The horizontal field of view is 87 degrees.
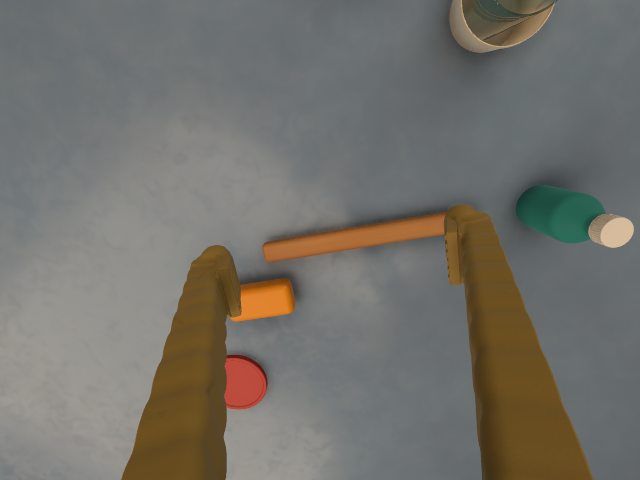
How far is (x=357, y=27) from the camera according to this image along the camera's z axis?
0.415m

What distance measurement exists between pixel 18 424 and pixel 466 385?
0.802 meters

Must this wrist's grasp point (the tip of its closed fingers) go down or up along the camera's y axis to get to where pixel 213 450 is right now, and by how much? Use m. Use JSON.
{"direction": "down", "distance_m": 0.049}

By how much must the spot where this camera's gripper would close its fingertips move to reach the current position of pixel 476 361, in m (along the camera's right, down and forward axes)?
(0.031, 0.025, -0.140)

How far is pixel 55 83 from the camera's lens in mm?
445

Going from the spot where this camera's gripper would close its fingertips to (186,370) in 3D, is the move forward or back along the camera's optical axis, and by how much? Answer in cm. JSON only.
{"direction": "back", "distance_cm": 12.3}

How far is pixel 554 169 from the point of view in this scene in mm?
456

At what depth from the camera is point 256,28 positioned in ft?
1.375

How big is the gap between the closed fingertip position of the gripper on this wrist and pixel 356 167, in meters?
0.258

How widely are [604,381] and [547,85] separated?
0.477 meters

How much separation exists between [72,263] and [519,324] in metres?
0.608

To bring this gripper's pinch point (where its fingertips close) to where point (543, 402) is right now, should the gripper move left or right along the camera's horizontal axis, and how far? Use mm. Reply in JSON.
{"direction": "right", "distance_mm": 38}

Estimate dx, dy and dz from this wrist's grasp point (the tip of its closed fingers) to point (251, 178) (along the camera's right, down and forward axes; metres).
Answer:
(-0.108, -0.095, 0.240)

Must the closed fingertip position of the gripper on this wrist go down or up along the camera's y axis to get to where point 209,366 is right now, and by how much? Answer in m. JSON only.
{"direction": "down", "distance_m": 0.034}

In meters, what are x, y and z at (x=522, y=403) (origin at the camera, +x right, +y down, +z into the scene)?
(0.045, 0.037, 0.076)

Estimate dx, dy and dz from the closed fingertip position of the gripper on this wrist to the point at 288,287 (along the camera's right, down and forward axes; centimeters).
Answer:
(-5.8, 6.0, 25.5)

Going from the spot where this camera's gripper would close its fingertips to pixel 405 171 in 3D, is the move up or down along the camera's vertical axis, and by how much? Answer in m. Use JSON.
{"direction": "up", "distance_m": 0.103}

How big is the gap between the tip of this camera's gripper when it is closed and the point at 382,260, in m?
0.282

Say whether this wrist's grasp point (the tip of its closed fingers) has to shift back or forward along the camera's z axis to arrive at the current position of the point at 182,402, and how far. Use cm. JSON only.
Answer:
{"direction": "back", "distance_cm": 13.8}

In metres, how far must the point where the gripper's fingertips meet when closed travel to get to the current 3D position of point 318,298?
0.302
